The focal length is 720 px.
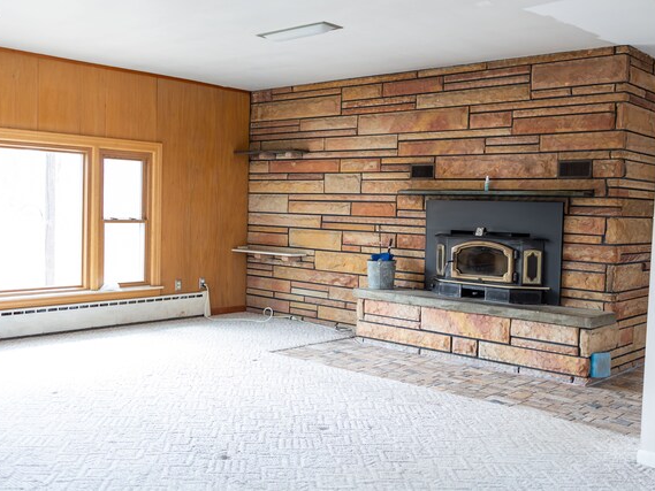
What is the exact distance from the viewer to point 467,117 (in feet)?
20.4

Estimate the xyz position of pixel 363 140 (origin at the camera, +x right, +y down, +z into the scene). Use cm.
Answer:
(35, -103, 702)

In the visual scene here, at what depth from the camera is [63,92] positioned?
6.41 m

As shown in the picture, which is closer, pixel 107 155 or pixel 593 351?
pixel 593 351

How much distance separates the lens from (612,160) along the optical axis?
544 centimetres

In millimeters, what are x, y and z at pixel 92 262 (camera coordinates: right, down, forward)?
(-2220, 163, 6725)

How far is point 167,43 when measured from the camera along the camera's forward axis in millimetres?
5710

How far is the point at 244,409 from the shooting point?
14.1 feet

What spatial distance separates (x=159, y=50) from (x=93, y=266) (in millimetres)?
2143

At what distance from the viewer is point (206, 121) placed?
7624 mm

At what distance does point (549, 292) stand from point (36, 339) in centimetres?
434

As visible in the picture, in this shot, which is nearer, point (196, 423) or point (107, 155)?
point (196, 423)

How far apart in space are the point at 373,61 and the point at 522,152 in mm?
1506

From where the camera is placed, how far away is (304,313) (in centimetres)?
764

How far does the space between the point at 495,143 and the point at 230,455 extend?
12.1 feet

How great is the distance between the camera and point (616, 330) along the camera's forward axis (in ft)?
18.1

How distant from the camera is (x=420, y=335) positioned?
6.08 m

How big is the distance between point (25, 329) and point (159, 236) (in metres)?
1.59

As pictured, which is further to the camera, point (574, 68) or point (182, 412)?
point (574, 68)

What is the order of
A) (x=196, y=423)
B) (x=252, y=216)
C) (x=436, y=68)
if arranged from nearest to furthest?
(x=196, y=423), (x=436, y=68), (x=252, y=216)

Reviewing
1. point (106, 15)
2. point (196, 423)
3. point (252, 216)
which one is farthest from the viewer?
point (252, 216)

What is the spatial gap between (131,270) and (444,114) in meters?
3.41

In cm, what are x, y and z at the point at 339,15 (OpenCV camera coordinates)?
(8, -155, 480)
